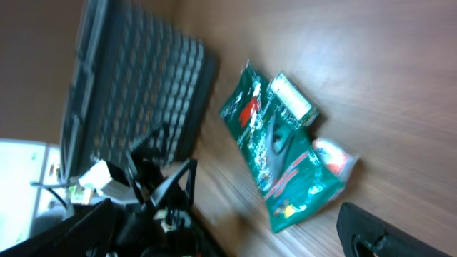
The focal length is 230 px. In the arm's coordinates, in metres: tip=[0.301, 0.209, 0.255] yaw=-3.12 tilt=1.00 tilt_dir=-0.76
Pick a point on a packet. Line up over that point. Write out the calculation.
Packet: pixel (297, 183)
Going straight down, the gripper lands at: (396, 190)
Error right in the image ≈ -0.109 m
Error up in the image ≈ 0.007 m
Image right, in the arm's axes = (cos(yaw), sin(yaw)) = (cos(-3.12), sin(-3.12)) = (-1.000, -0.022)
Image up, in the arm's axes = (-sin(yaw), cos(yaw)) = (0.022, -1.000)
Move = error right × image right + error up × image up = -0.109 × (-1.000, -0.022) + 0.007 × (0.022, -1.000) = (0.109, -0.005) m
Target = tip + move = (0.301, 0.209) + (0.109, -0.005) = (0.410, 0.204) m
Length of the move = √(0.109² + (-0.005)²) = 0.109 m
Lined up already (within 0.02 m)? 0.109 ≥ 0.02, so no
